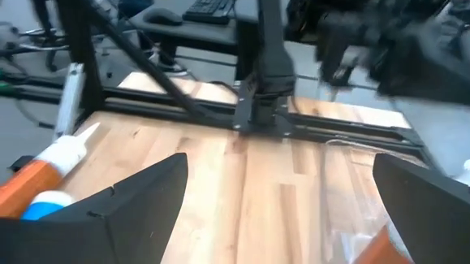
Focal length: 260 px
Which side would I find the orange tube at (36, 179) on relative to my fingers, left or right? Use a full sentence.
The orange tube at (36, 179) lies to the gripper's left.

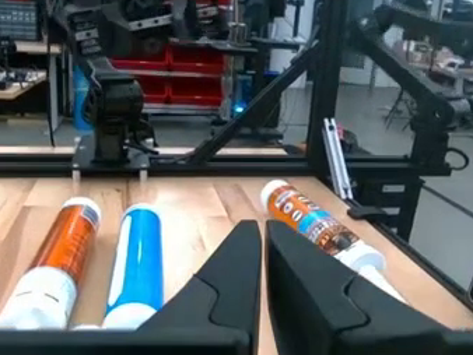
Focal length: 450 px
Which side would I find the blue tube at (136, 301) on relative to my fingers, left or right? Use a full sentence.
The blue tube at (136, 301) lies to the gripper's left.

